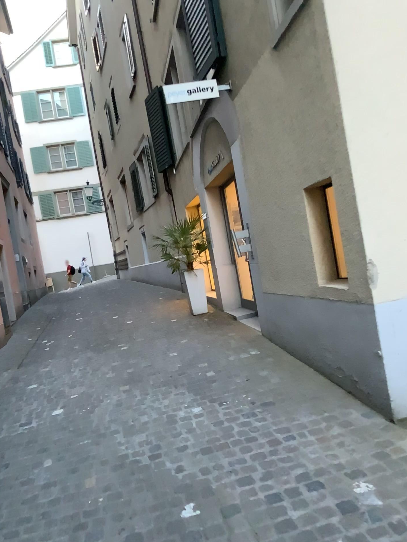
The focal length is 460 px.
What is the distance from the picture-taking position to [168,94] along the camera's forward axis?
4.84m

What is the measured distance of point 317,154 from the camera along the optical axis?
3163mm

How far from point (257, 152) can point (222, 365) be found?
6.59 feet

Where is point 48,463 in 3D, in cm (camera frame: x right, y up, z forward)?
(-97, -121, 290)

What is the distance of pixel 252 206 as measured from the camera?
468 cm

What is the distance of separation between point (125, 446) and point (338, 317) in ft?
5.52

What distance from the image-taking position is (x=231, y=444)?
109 inches

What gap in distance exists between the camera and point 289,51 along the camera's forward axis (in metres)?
3.29

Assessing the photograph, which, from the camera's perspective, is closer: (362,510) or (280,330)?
(362,510)

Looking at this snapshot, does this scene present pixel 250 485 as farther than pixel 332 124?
No

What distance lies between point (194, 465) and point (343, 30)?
2695 mm

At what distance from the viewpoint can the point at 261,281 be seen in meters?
4.91

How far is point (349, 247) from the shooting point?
288 centimetres

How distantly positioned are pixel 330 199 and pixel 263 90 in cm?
128

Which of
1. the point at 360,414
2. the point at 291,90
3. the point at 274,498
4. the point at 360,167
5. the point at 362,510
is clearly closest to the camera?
the point at 362,510

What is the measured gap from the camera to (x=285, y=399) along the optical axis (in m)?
3.31

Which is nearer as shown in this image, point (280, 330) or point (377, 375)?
point (377, 375)

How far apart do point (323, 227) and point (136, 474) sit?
2114 mm

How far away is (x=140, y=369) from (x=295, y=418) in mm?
2005

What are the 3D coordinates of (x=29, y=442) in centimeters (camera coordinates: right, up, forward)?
(-124, -122, 328)

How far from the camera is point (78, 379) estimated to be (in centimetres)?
455

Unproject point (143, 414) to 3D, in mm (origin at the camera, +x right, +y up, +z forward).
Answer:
(-446, -1062, 3416)

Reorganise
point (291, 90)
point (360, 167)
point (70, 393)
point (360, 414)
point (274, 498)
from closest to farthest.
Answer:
point (274, 498)
point (360, 167)
point (360, 414)
point (291, 90)
point (70, 393)
